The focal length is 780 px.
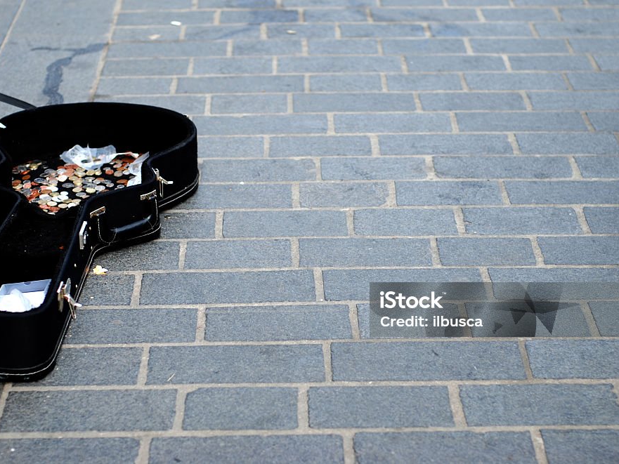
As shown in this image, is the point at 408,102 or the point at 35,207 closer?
the point at 35,207

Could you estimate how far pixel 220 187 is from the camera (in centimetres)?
326

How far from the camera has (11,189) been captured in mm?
2826

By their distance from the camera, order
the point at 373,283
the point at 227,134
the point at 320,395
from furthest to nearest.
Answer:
the point at 227,134 > the point at 373,283 > the point at 320,395

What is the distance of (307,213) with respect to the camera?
3111mm

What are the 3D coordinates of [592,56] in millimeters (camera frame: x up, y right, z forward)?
(970, 1564, 4306)

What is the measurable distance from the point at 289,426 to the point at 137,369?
0.53 m

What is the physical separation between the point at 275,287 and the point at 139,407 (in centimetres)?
68

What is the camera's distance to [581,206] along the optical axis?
3.18m

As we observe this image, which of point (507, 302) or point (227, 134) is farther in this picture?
point (227, 134)

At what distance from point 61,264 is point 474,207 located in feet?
5.34

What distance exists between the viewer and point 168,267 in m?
2.83

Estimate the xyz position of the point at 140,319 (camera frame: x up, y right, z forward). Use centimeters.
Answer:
(-29, -57, 260)

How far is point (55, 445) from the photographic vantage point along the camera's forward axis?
85.0 inches

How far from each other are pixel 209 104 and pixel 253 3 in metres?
1.30

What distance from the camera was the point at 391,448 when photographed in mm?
2167

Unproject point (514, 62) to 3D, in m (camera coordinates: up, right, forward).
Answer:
(0.92, 1.11, 4.21)

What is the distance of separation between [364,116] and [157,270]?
1432mm

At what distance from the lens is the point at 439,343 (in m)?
2.53

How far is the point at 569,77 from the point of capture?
410 cm

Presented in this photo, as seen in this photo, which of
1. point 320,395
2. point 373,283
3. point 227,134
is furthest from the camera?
point 227,134

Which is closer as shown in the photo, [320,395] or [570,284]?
[320,395]

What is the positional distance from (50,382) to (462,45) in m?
3.03
